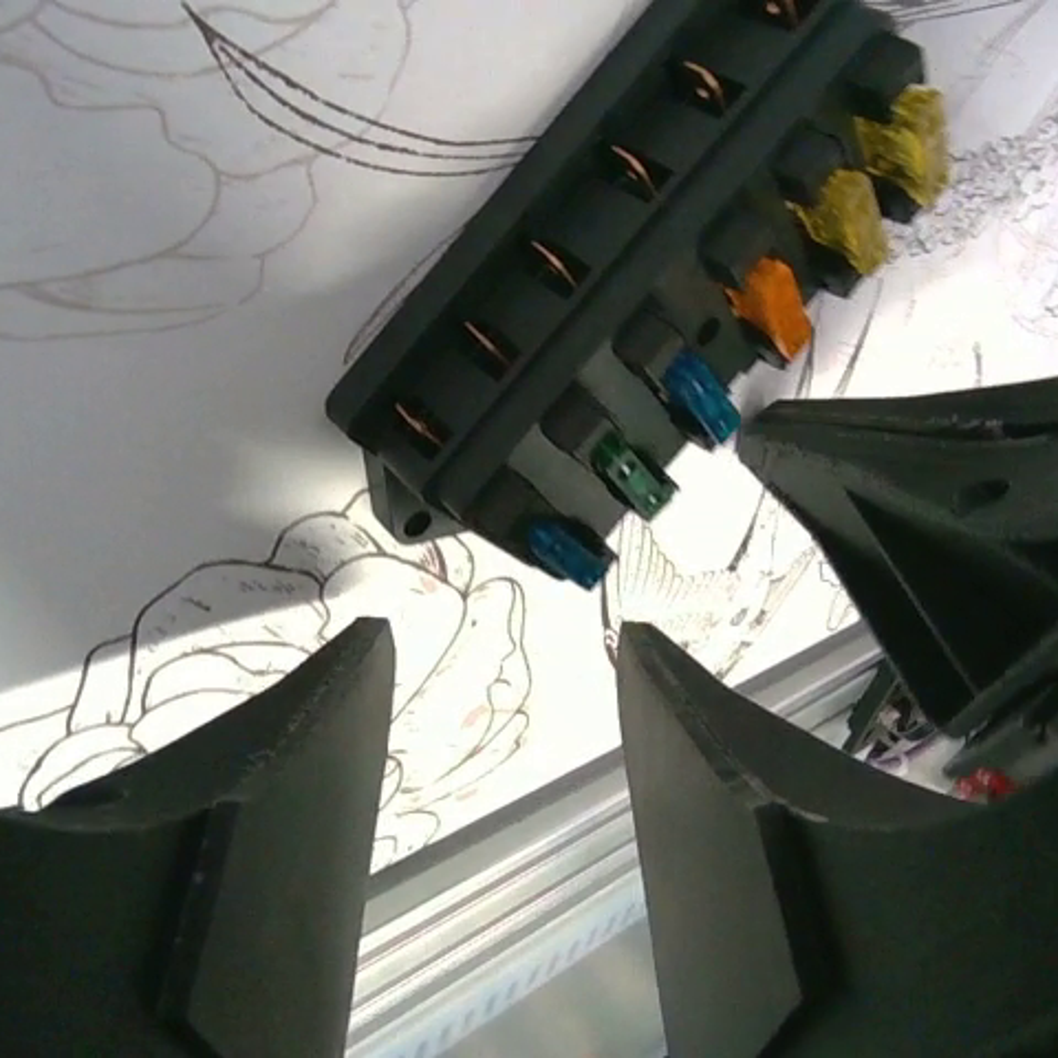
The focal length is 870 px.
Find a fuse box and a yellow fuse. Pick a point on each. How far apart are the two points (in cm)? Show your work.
Fuse box: at (719, 177), depth: about 11.7 cm
Yellow fuse: at (904, 153), depth: about 12.1 cm
Gap across the image: about 2.8 cm
Depth gap = 12.1 - 11.7 = 0.4 cm
Distance = sqrt(gap across the image^2 + depth gap^2) = sqrt(2.8^2 + 0.4^2) = 2.8 cm
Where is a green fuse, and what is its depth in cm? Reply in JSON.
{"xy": [631, 474], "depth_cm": 12.4}
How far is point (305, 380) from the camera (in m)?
0.126
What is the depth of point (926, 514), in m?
0.147
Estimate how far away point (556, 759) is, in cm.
25.7
